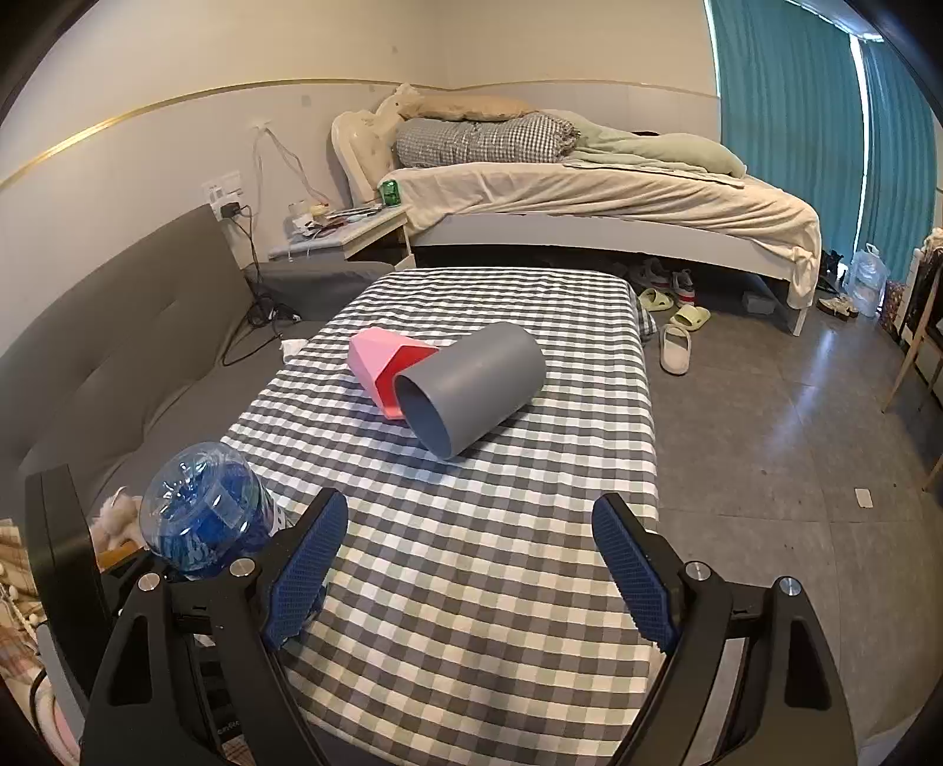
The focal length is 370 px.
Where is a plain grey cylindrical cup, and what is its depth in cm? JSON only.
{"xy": [476, 381], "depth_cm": 24.0}
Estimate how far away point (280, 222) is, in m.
1.17
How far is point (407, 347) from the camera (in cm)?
27.3
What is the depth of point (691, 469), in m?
0.79
